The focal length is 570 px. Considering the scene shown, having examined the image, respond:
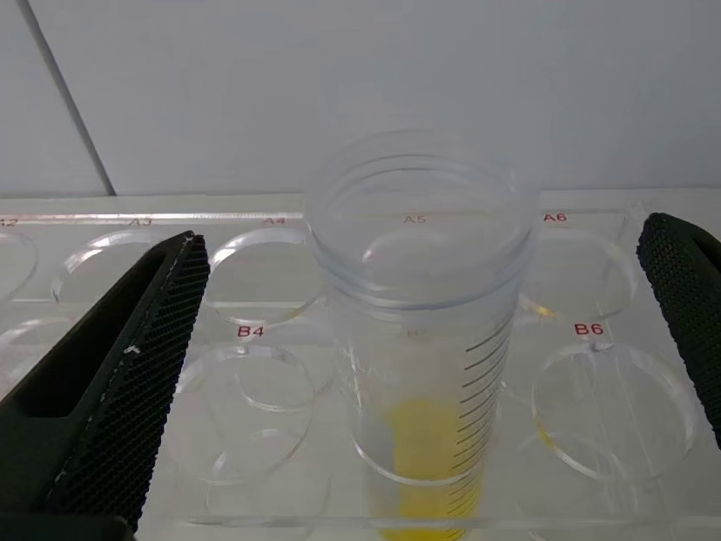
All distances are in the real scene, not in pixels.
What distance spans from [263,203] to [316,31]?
8.4cm

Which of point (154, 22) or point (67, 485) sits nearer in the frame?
point (67, 485)

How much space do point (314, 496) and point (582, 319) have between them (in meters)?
0.115

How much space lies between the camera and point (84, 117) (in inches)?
9.70

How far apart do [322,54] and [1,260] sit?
154mm

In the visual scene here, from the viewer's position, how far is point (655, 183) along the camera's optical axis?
263 millimetres

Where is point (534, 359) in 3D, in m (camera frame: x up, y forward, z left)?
(-0.030, 0.191, -0.059)

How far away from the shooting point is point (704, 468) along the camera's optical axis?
0.169 meters

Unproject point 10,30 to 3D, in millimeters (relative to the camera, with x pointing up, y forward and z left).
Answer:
(92, 220, 134)

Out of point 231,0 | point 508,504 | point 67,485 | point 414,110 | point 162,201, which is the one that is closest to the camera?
point 67,485

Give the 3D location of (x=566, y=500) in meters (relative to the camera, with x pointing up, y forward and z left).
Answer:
(-0.066, 0.160, -0.059)

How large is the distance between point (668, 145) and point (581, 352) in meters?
0.116

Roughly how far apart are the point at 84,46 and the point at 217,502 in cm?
17.8

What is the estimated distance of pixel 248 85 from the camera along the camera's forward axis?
233mm

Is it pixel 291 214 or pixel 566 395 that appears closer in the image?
pixel 566 395

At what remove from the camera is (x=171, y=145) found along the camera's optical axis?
0.255 meters

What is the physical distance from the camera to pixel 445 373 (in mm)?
83

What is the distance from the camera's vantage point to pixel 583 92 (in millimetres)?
230

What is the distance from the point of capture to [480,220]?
0.758 feet

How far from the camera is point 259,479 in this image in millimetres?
165

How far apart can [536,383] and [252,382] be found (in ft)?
0.305

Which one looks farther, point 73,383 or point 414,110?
point 414,110

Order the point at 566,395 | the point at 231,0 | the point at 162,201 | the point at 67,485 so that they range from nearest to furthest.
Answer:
the point at 67,485 < the point at 566,395 < the point at 231,0 < the point at 162,201
